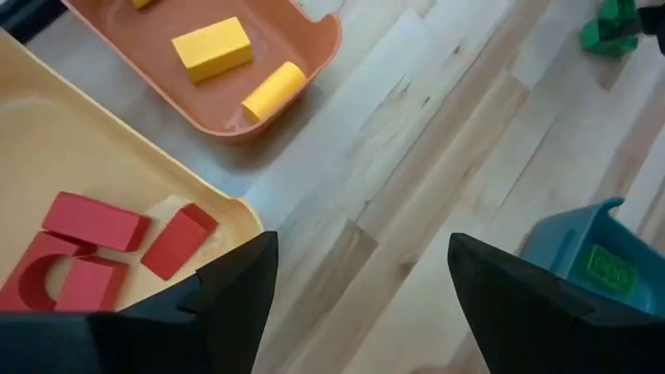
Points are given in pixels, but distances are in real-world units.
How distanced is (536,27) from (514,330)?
0.465m

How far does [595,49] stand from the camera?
423mm

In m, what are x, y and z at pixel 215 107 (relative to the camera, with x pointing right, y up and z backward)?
(-0.112, 0.078, -0.314)

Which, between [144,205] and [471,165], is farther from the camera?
[471,165]

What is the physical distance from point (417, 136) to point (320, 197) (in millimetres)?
125

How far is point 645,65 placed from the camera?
450 mm

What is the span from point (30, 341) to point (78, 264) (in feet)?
0.876

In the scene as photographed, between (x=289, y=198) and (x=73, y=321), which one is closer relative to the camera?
(x=73, y=321)

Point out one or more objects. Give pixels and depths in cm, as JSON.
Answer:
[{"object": "yellow bin", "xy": [62, 145], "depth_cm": 28.0}, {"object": "orange bin", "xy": [301, 62], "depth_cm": 33.1}]

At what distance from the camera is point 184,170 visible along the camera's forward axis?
232 mm

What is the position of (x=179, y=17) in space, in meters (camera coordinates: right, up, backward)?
(-0.148, 0.164, -0.315)

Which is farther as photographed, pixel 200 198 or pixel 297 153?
pixel 297 153

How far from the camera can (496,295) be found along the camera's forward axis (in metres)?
0.082

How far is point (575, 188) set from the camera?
398mm

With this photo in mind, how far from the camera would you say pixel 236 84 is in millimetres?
320

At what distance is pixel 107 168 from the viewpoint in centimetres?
28.5

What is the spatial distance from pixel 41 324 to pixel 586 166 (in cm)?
50.3

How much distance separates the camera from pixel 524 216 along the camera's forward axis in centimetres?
37.7
